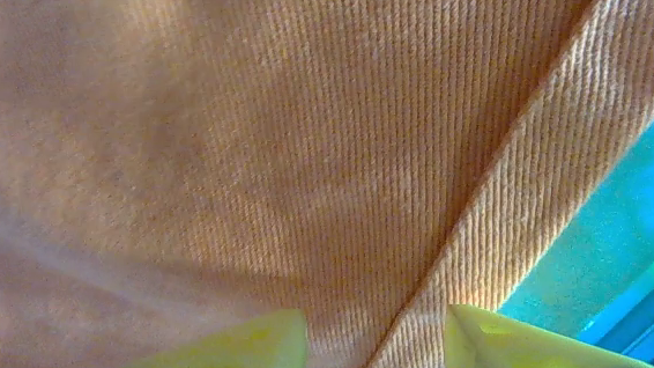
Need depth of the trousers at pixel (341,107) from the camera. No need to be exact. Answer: 9 cm
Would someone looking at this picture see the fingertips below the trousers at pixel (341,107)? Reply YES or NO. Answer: YES
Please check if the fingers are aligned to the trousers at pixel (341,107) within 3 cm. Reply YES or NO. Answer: NO
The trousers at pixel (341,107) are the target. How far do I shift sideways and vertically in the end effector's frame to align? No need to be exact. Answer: left: 1 cm, then up: 4 cm
